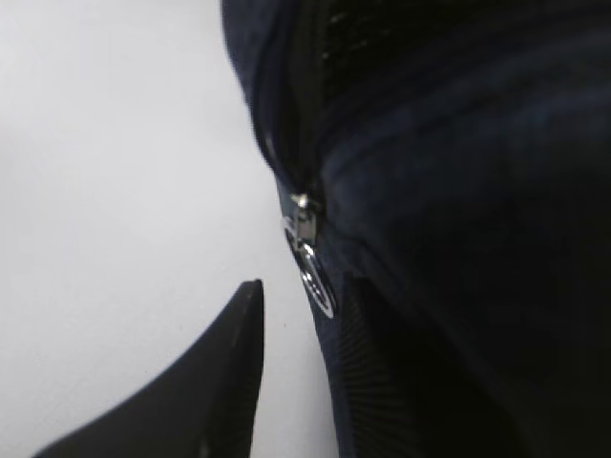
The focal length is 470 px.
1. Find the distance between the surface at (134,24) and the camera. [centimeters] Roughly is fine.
28
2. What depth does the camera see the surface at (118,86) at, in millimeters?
254
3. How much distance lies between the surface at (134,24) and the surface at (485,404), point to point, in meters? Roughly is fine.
0.28
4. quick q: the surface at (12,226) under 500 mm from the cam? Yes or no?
Yes
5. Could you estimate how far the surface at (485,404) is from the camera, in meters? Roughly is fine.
0.07
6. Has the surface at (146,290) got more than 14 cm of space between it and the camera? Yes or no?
Yes
